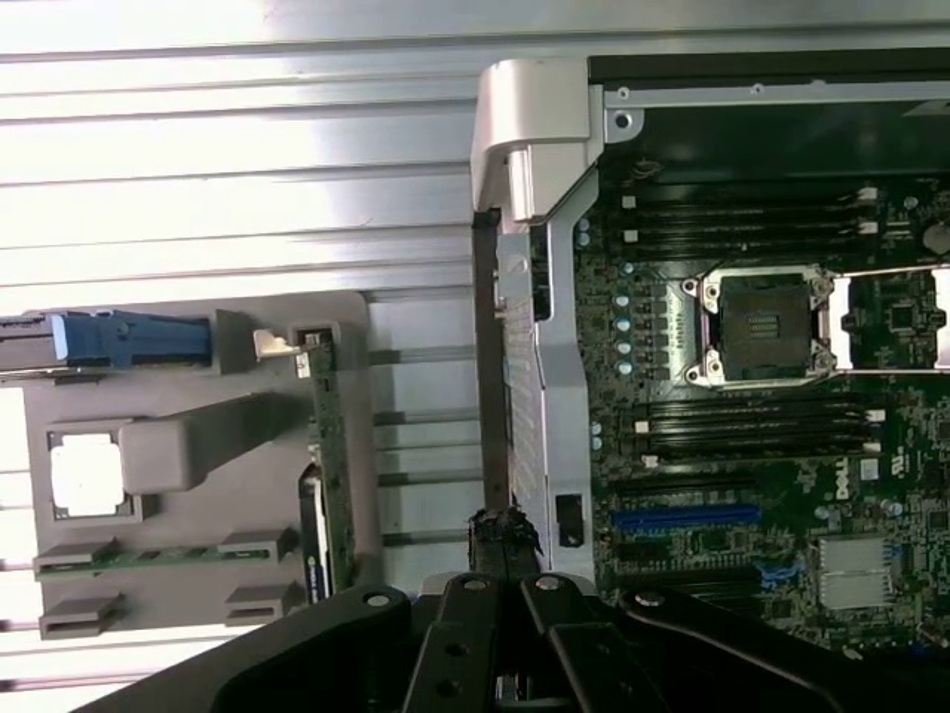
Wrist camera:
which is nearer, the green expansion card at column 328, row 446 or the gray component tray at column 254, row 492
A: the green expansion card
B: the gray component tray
A: the green expansion card
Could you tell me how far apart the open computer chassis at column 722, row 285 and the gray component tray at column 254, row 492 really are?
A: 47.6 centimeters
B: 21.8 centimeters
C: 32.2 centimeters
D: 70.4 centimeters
C: 32.2 centimeters
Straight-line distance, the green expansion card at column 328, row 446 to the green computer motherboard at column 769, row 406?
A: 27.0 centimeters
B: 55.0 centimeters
A: 27.0 centimeters
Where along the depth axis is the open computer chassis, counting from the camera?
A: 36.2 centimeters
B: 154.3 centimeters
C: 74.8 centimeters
A: 36.2 centimeters
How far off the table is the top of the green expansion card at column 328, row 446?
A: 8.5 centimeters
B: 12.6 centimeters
A: 8.5 centimeters
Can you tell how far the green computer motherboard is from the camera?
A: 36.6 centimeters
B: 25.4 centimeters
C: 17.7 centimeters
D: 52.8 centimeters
A: 36.6 centimeters
